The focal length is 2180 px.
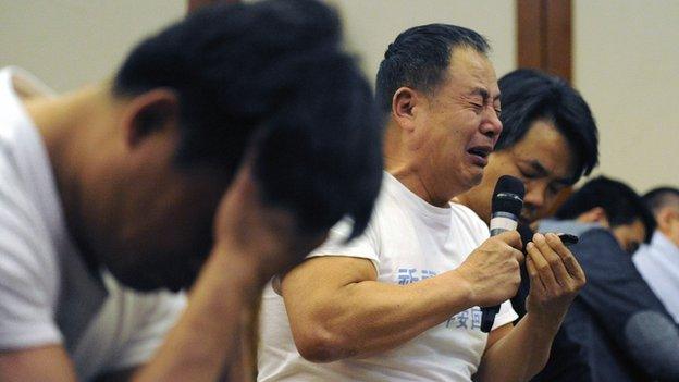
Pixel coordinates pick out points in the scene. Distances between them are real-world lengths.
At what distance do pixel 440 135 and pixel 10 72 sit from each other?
1.85 m

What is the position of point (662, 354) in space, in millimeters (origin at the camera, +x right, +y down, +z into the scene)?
(851, 430, 5755)

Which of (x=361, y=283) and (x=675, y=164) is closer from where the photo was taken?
(x=361, y=283)

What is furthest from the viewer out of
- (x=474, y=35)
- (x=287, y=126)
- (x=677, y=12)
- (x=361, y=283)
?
(x=677, y=12)

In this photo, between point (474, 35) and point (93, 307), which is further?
point (474, 35)

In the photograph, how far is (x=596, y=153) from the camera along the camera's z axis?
4.69 m

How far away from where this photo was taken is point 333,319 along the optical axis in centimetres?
338

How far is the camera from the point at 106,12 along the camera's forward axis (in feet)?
28.5

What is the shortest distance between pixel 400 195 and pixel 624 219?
11.4 feet

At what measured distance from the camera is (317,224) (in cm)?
187

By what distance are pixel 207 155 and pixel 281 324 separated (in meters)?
1.88

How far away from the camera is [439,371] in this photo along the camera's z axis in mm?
3607

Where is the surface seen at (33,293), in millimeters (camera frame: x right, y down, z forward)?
(-262, 87, 1863)

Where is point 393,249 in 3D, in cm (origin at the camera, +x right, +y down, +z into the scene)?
(9, 10, 366)

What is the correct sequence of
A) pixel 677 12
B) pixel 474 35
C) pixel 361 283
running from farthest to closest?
pixel 677 12
pixel 474 35
pixel 361 283

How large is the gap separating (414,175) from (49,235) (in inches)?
80.6

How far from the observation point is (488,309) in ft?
11.9

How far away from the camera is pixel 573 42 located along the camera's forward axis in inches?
352

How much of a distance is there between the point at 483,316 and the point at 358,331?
0.34 meters

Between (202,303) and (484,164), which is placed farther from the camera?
(484,164)

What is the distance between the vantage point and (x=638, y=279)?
5.86 metres

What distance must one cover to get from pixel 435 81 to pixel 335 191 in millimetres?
2143

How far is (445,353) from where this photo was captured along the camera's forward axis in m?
3.68
